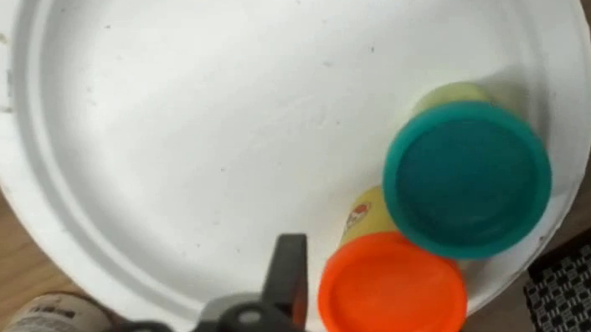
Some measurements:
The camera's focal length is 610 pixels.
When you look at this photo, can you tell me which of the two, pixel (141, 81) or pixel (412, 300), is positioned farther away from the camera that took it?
pixel (141, 81)
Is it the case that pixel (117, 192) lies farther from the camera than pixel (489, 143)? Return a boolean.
true
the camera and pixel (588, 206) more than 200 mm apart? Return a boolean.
true
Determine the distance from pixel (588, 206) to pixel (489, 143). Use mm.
91 mm
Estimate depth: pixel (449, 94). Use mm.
216 mm
